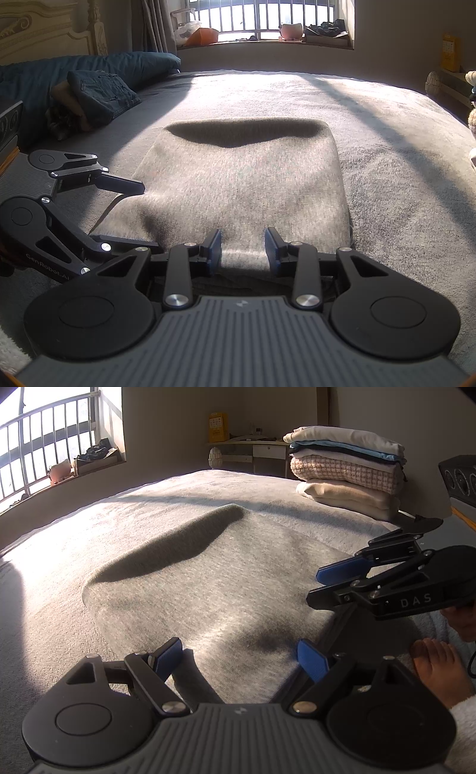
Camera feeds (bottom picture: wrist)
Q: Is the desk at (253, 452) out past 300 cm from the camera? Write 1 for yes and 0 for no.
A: 0
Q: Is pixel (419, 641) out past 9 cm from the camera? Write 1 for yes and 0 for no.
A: 1
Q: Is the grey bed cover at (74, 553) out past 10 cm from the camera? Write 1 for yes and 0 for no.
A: 1
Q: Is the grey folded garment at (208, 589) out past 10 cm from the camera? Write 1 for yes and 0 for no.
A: 1
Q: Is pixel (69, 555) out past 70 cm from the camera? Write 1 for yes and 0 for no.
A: 0
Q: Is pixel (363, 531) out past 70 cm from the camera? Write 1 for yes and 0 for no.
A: 0
